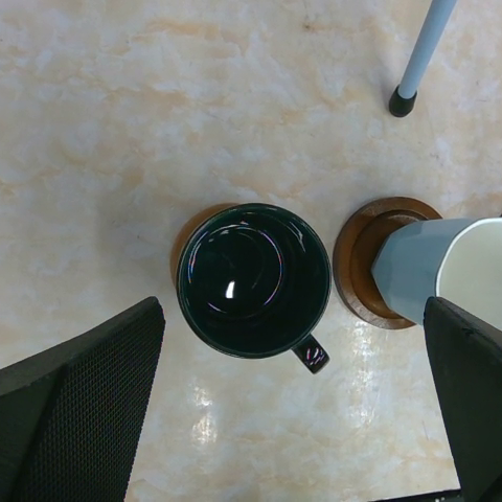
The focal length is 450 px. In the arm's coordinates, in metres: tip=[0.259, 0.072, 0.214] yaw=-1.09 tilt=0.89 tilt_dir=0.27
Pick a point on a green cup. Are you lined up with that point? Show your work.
Green cup: at (253, 272)
Where the gripper would land, going straight down: (228, 275)
Offset right in the picture ≈ 0.018 m
Offset up in the picture ≈ 0.002 m
Picture right, in the arm's axes = (cos(yaw), sin(yaw)) = (cos(-1.09), sin(-1.09)) = (0.462, -0.887)
Picture up, in the arm's axes = (-sin(yaw), cos(yaw)) = (0.887, 0.462)
Move = offset right × picture right + offset up × picture up = 0.018 × (0.462, -0.887) + 0.002 × (0.887, 0.462) = (0.010, -0.015) m
New position = tip + move = (0.259, 0.072) + (0.010, -0.015) = (0.269, 0.057) m
Length of the move = √(0.010² + (-0.015)²) = 0.018 m
Lined up (within 0.02 m)? 0.018 < 0.02, so yes
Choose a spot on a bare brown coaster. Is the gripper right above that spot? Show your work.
Bare brown coaster: at (385, 214)
Where the gripper would land, going straight down: (228, 275)
Offset right in the picture ≈ 0.126 m
Offset up in the picture ≈ 0.047 m
Picture right, in the arm's axes = (cos(yaw), sin(yaw)) = (cos(-1.09), sin(-1.09)) = (0.462, -0.887)
Picture up, in the arm's axes = (-sin(yaw), cos(yaw)) = (0.887, 0.462)
Move = offset right × picture right + offset up × picture up = 0.126 × (0.462, -0.887) + 0.047 × (0.887, 0.462) = (0.100, -0.090) m
New position = tip + move = (0.259, 0.072) + (0.100, -0.090) = (0.359, -0.018) m
Length of the move = √(0.100² + (-0.090)²) = 0.135 m
Lined up (within 0.02 m)? 0.135 ≥ 0.02, so no
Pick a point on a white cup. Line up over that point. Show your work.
White cup: at (475, 261)
Where the gripper would land, going straight down: (228, 275)
Offset right in the picture ≈ 0.152 m
Offset up in the picture ≈ 0.011 m
Picture right, in the arm's axes = (cos(yaw), sin(yaw)) = (cos(-1.09), sin(-1.09)) = (0.462, -0.887)
Picture up, in the arm's axes = (-sin(yaw), cos(yaw)) = (0.887, 0.462)
Move = offset right × picture right + offset up × picture up = 0.152 × (0.462, -0.887) + 0.011 × (0.887, 0.462) = (0.080, -0.130) m
New position = tip + move = (0.259, 0.072) + (0.080, -0.130) = (0.339, -0.058) m
Length of the move = √(0.080² + (-0.130)²) = 0.153 m
Lined up to begin with (within 0.02 m)? 0.153 ≥ 0.02, so no
